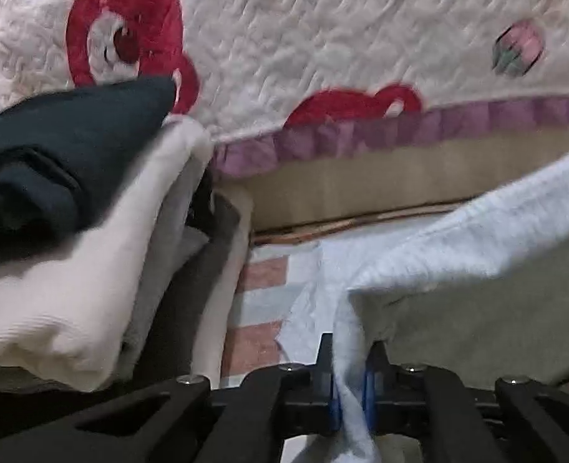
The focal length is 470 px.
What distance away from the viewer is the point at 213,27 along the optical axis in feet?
1.71

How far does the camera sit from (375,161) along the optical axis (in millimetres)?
606

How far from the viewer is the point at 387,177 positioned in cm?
61.3

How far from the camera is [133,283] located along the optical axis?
26.7cm

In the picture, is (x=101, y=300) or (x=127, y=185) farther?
(x=127, y=185)

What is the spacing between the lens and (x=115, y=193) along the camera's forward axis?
0.30 m

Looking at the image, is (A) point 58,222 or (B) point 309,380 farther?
(A) point 58,222

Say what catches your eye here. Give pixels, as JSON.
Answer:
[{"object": "pale grey sweatshirt", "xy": [561, 251]}]

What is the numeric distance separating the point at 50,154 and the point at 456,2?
0.48 m

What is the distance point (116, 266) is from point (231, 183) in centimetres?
36.3

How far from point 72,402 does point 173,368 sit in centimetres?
7.8

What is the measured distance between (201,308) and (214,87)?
0.925ft

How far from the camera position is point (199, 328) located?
0.38 meters

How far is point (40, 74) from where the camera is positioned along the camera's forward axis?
0.59 metres

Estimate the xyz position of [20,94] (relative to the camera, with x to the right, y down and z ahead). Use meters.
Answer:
(-0.403, -0.203, 0.599)

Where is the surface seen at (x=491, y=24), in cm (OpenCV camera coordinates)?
(24.8, -25.9, 49.7)

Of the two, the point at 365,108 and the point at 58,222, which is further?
the point at 365,108

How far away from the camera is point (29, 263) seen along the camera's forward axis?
246 millimetres
